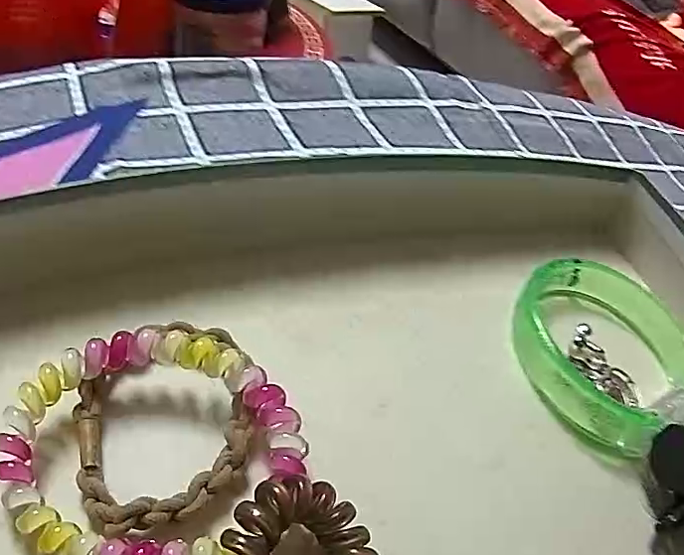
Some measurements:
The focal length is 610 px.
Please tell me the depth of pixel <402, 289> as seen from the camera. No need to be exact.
20 centimeters.
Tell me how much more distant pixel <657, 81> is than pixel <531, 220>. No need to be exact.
73 centimeters.
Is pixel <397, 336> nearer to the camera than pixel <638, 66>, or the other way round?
Pixel <397, 336>.
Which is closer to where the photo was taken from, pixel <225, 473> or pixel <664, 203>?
Pixel <225, 473>.
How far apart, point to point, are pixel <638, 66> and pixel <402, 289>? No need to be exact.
105 centimeters.
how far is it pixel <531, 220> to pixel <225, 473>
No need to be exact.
16 centimeters.
